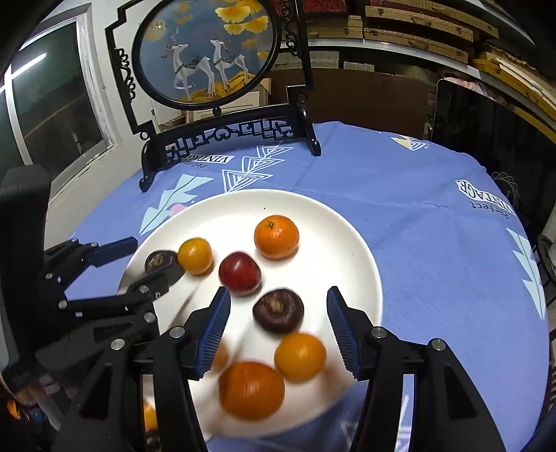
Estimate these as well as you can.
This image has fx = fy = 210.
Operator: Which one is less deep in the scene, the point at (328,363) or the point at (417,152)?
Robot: point at (328,363)
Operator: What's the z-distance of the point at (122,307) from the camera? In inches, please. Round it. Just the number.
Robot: 4
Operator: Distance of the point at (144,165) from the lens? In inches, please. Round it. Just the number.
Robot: 15
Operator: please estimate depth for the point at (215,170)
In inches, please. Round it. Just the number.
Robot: 15
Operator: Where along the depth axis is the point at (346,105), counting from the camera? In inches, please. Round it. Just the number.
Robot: 35
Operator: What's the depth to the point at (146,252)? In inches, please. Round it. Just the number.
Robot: 8
